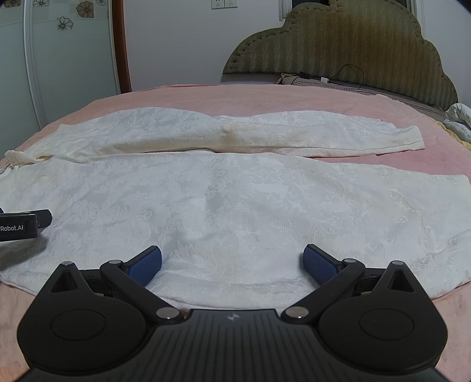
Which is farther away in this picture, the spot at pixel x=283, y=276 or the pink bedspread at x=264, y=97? the pink bedspread at x=264, y=97
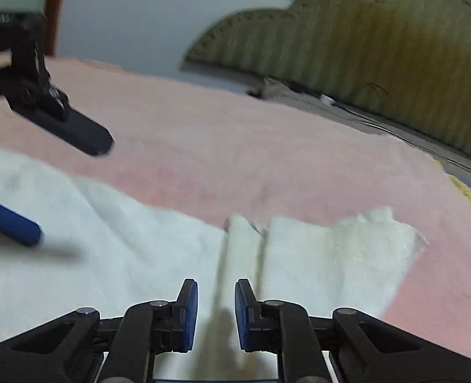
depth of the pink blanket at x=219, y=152 about 45.1 centimetres
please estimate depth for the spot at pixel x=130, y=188 about 31.6 centimetres
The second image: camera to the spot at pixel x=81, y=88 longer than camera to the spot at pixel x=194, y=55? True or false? false
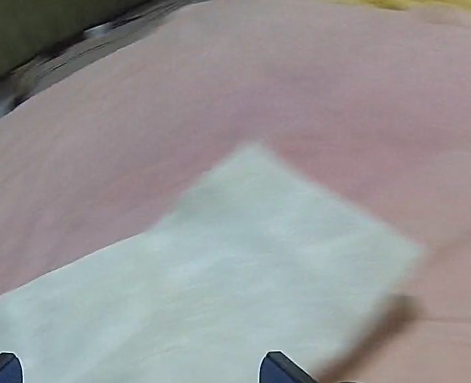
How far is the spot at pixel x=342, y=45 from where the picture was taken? about 52.6 centimetres
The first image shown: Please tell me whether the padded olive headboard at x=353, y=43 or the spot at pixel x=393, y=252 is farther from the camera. the padded olive headboard at x=353, y=43
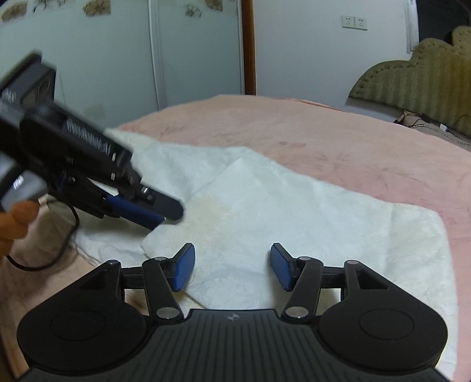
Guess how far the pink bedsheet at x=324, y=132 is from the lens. about 45.1 centimetres
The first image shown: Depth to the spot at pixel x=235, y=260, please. about 14.2 centimetres
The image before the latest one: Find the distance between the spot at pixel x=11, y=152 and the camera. about 62.2 centimetres
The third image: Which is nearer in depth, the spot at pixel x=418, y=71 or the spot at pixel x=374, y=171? the spot at pixel x=374, y=171
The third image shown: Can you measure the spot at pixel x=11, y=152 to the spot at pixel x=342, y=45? about 44.2 centimetres
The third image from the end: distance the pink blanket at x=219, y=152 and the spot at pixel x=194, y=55 about 120.7 centimetres
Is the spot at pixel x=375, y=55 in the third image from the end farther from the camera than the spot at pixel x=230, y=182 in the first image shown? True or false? true
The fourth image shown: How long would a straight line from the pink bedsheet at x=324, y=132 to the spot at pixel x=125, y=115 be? about 85.3 centimetres
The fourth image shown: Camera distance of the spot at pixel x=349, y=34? about 100.3 centimetres
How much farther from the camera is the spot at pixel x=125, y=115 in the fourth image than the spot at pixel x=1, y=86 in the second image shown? 73.2 centimetres
